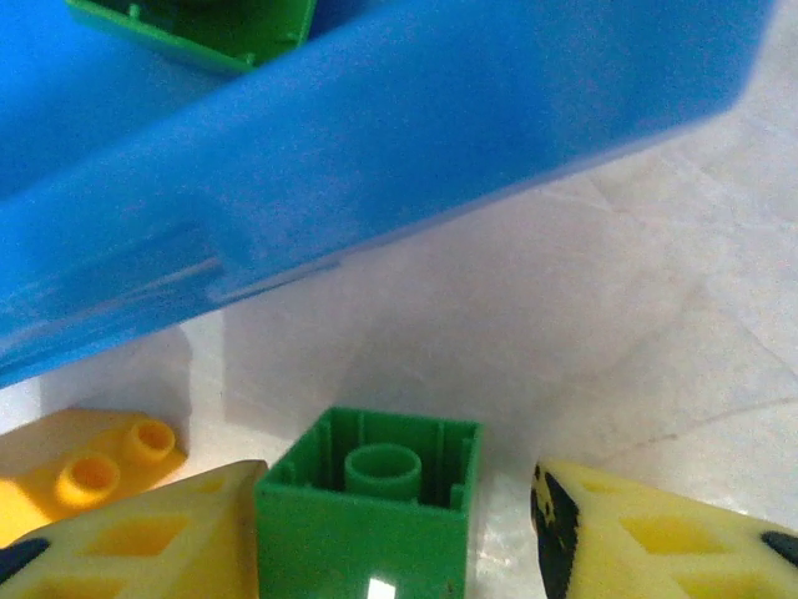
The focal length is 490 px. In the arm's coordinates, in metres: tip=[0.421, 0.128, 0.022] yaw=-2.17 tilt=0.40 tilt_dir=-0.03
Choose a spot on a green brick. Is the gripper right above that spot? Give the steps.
Green brick: at (364, 506)
Going straight down, the gripper lands at: (401, 486)
Error right in the picture ≈ 0.000 m
Error up in the picture ≈ 0.010 m (measured in the arm's xy plane; from this camera angle, the point appears below the landing spot)
Picture right, in the arm's axes = (cos(yaw), sin(yaw)) = (cos(-2.17), sin(-2.17)) = (-0.564, -0.826)
Picture up, in the arm's axes = (-sin(yaw), cos(yaw)) = (0.826, -0.564)
Move = error right × picture right + error up × picture up = 0.000 × (-0.564, -0.826) + 0.010 × (0.826, -0.564) = (0.008, -0.006) m
Goal = tip + move = (0.421, 0.128) + (0.008, -0.006) = (0.429, 0.122) m
Length of the move = √(0.008² + (-0.006)²) = 0.010 m
Lined up (within 0.02 m)? 0.010 < 0.02, so yes
